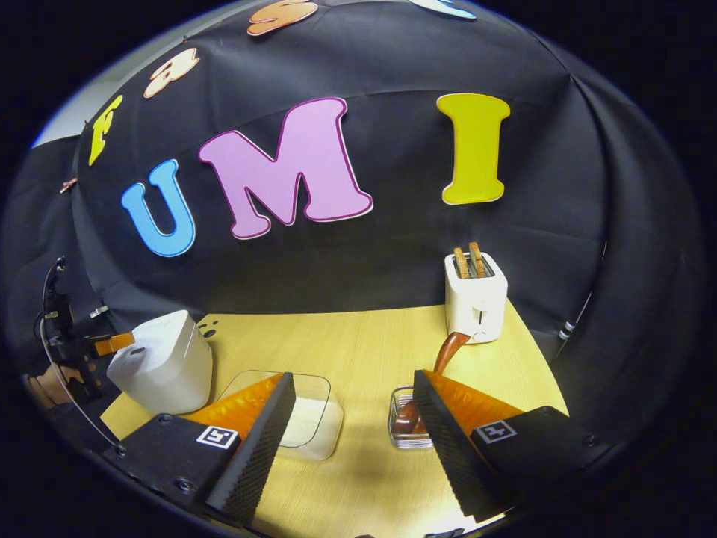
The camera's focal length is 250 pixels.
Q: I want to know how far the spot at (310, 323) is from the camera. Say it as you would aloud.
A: seventy centimetres
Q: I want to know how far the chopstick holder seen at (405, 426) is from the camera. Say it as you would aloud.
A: twenty-five centimetres
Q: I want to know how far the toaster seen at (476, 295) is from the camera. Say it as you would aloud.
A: forty-three centimetres
